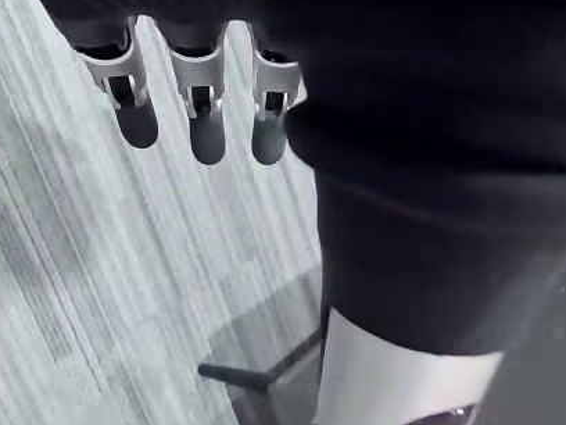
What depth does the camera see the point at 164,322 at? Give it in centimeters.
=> 73.8 cm
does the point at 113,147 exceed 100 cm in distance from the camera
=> no
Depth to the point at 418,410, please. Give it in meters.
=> 0.074 m
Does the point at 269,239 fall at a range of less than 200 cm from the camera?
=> yes
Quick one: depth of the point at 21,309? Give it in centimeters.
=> 59.4 cm
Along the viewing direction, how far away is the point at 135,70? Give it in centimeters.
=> 13.9 cm
